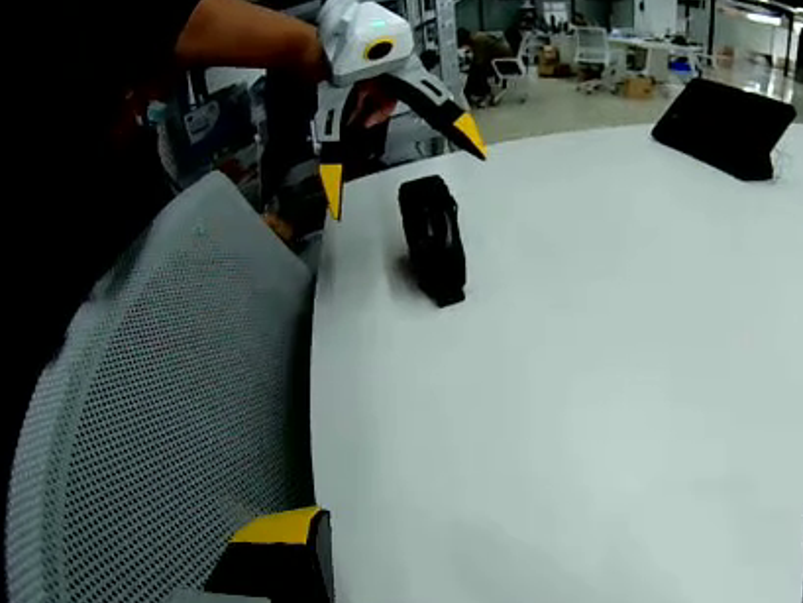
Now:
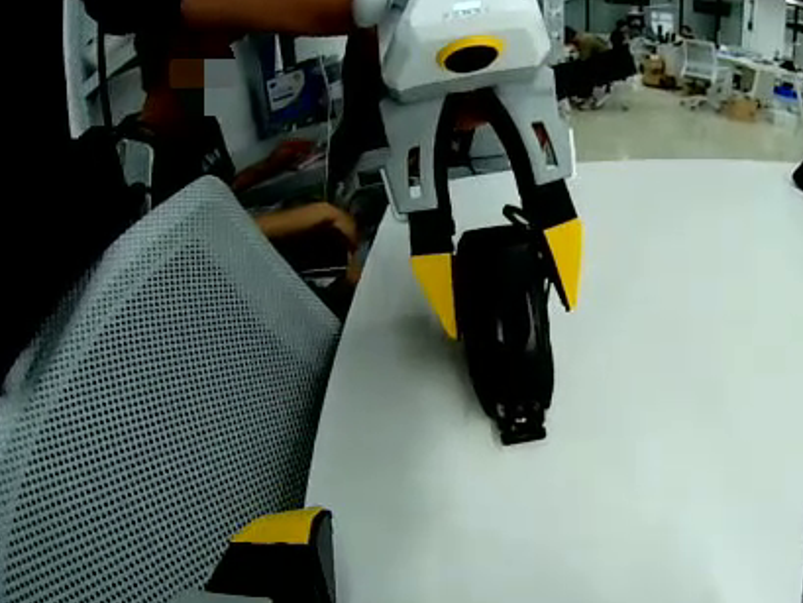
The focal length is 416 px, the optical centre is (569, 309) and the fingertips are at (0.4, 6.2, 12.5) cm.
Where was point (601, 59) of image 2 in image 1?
[496, 57]
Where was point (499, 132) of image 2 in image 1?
[409, 101]
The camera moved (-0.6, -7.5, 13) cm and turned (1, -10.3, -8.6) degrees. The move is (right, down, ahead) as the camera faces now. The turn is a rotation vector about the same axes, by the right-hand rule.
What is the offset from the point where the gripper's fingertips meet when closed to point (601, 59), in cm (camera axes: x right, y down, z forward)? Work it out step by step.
In image 1: (496, 57)
Lens distortion: too large to triangulate
Depth ≈ 21.6 cm
Right of the camera ≈ 1.9 cm
Down from the camera ≈ -14.9 cm
From the fingertips = (right, down, depth) − fingertips = (1.9, -14.9, 21.6) − (0.4, 6.2, 12.5) = (1.5, -21.1, 9.1) cm
Would the fingertips close on that exact spot? no
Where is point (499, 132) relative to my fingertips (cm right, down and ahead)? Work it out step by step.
In image 1: (409, 101)
Lens distortion: too large to triangulate
Depth ≈ 20.9 cm
Right of the camera ≈ -3.8 cm
Down from the camera ≈ -9.6 cm
From the fingertips = (right, down, depth) − fingertips = (-3.8, -9.6, 20.9) − (0.4, 6.2, 12.5) = (-4.2, -15.8, 8.4) cm
Would the fingertips close on that exact spot? no
